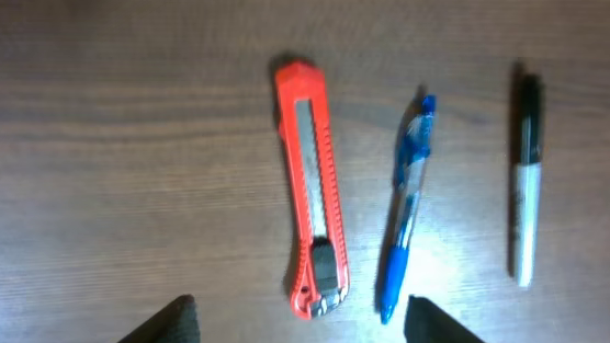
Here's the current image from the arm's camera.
After mirroring the image horizontally, which of the two has the smaller x coordinate, the blue pen located at x=415, y=150 or the red box cutter located at x=320, y=288? The blue pen.
Nudge the red box cutter located at x=320, y=288 a little leftward in the picture: are the blue pen located at x=415, y=150 and the red box cutter located at x=320, y=288 then further apart or closer together? Further apart.
If paint floods the photo upward from the bottom, does the blue pen located at x=415, y=150 stay clear of it longer than the red box cutter located at x=320, y=288? Yes.
